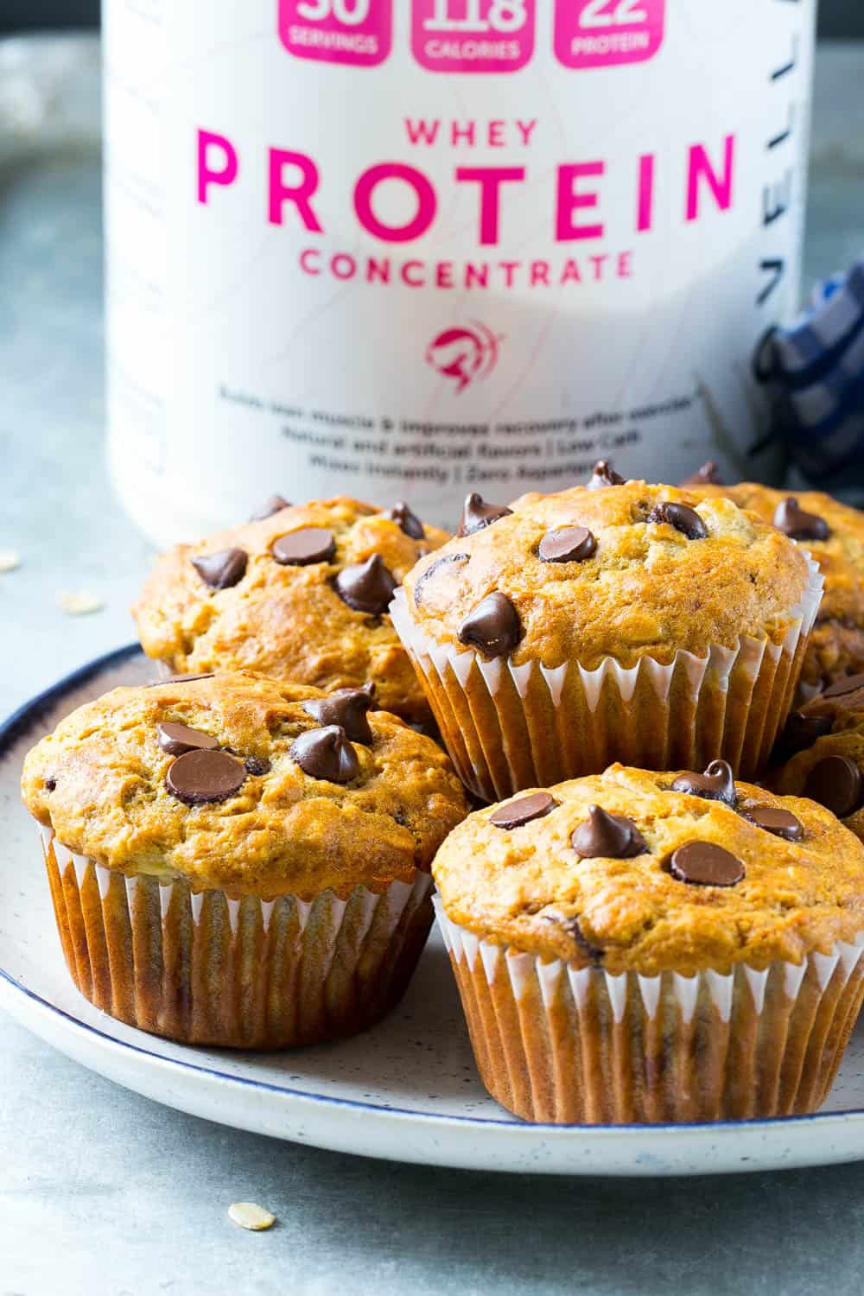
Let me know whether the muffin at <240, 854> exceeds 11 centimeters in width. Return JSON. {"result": false}
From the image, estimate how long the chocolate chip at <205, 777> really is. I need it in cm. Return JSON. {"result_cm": 1.3}
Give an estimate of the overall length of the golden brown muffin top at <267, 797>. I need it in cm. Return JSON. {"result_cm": 7.0}
